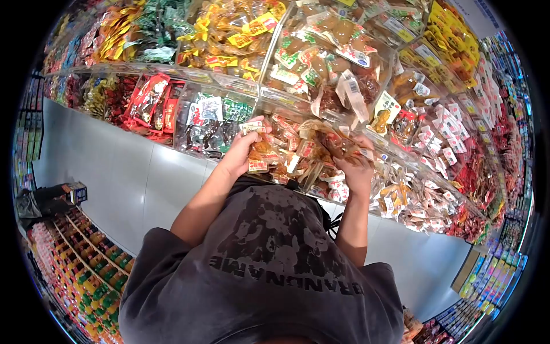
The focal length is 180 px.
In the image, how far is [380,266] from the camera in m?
0.310

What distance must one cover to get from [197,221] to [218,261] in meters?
0.163

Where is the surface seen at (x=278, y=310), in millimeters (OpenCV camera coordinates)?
(-1, 158, 156)

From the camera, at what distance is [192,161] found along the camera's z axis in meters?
2.236

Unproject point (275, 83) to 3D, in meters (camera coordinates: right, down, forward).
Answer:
(-0.009, -0.215, 0.387)

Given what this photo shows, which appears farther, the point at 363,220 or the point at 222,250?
the point at 363,220

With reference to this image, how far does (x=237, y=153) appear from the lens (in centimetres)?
38.8

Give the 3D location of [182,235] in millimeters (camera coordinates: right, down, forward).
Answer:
(-207, 136, 320)

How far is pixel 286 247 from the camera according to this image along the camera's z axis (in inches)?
10.46

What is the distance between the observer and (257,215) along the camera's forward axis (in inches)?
13.04

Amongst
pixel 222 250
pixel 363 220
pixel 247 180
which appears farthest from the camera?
pixel 247 180

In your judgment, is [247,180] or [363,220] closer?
[363,220]

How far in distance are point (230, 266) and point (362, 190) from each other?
30.7 cm

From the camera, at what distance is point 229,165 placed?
0.393 meters

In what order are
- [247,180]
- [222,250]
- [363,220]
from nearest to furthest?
[222,250] → [363,220] → [247,180]

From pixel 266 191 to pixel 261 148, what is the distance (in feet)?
0.342

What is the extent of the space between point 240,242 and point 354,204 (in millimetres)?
261

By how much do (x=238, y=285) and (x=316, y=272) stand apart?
11.5 cm

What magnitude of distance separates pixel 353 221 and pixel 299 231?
0.151 m

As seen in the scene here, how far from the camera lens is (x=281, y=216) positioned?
0.351 metres

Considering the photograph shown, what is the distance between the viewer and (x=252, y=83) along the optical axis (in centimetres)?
37.6

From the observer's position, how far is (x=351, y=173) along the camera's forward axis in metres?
0.340
